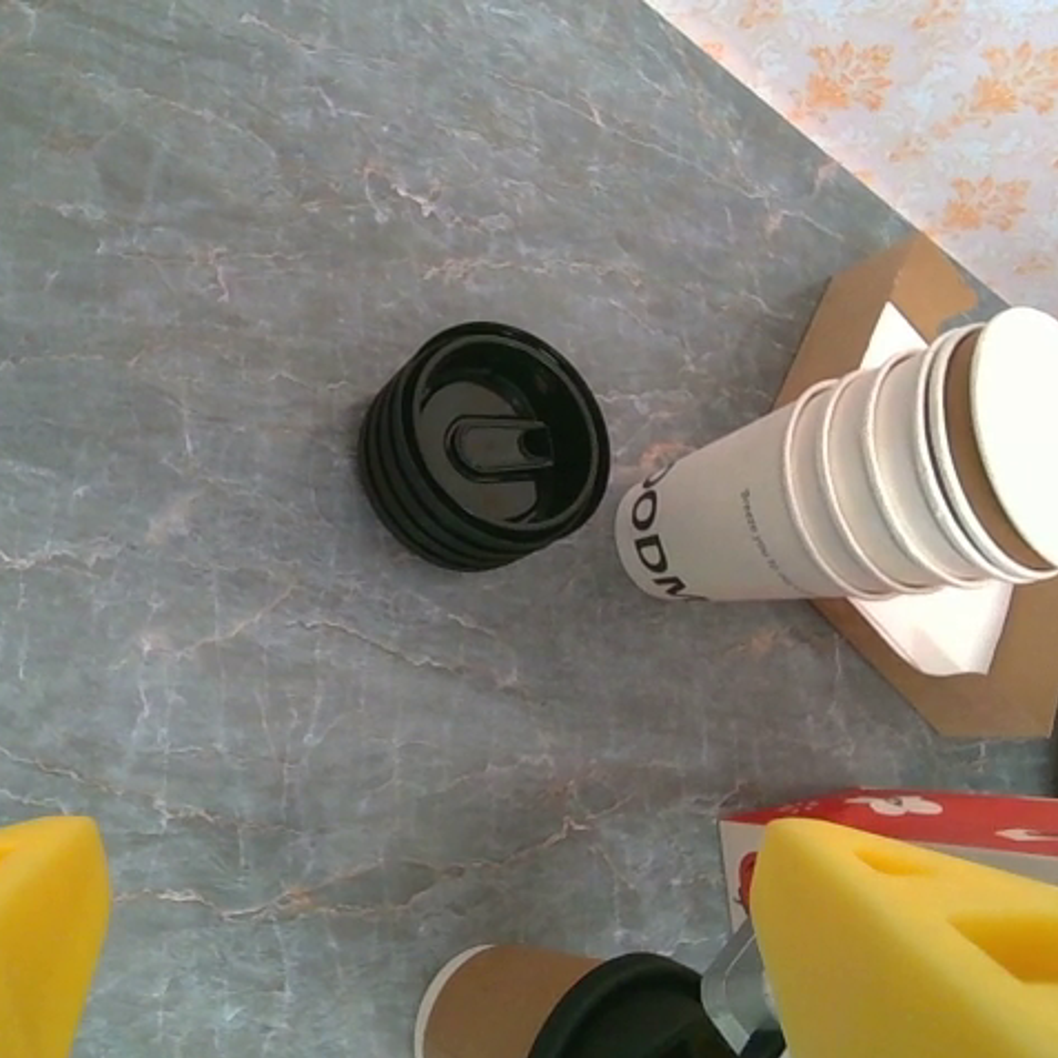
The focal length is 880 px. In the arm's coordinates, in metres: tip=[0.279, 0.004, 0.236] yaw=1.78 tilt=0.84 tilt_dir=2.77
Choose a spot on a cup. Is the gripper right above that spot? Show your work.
Cup: pixel (504, 1003)
Going straight down, the gripper lands at: (77, 778)
Gap right in the picture ≈ 0.131 m
Gap up in the picture ≈ -0.076 m
Picture right, in the arm's axes = (cos(yaw), sin(yaw)) = (cos(1.78), sin(1.78)) = (-0.208, 0.978)
Picture up, in the arm's axes = (-sin(yaw), cos(yaw)) = (-0.978, -0.208)
Move = gap right * picture right + gap up * picture up = 0.131 * (-0.208, 0.978) + (-0.076) * (-0.978, -0.208) = (0.047, 0.144) m
Target = tip + move = (0.279, 0.004) + (0.047, 0.144) = (0.326, 0.148) m
Length of the move = sqrt(0.047^2 + 0.144^2) = 0.151 m
Lined up (within 0.02 m)? 0.151 >= 0.02, so no
